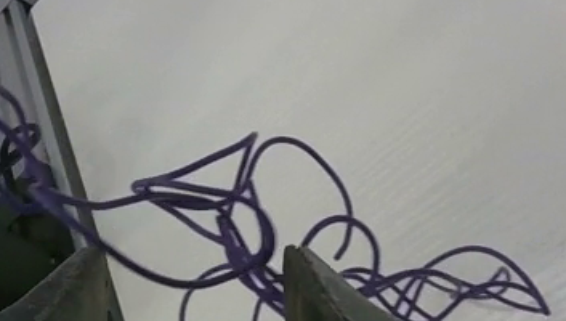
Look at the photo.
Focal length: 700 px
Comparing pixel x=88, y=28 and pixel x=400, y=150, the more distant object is pixel x=88, y=28.
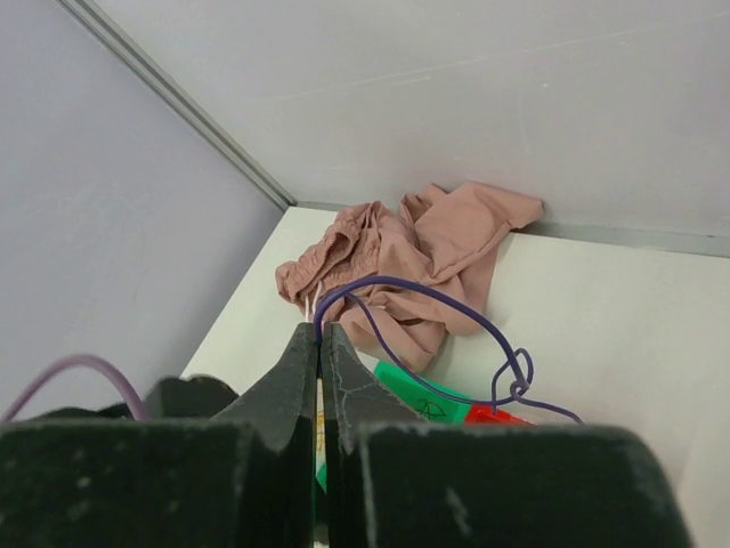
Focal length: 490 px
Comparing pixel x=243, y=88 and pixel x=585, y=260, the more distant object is pixel x=243, y=88.
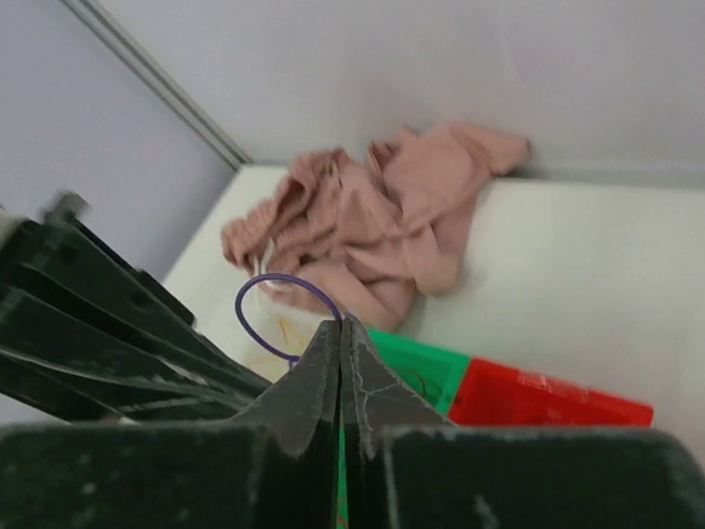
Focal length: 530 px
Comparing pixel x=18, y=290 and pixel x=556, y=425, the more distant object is pixel x=556, y=425.
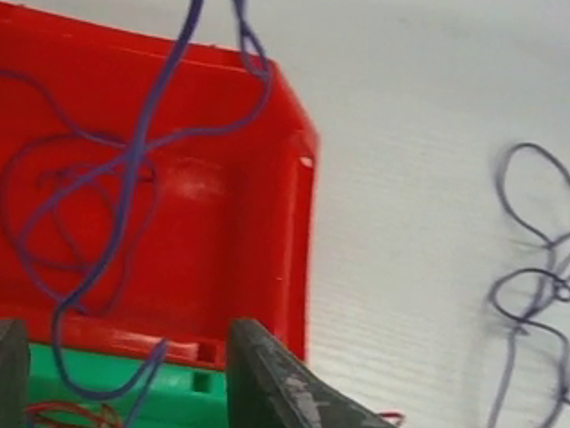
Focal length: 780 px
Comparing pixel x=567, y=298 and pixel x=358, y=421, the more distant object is pixel x=567, y=298.
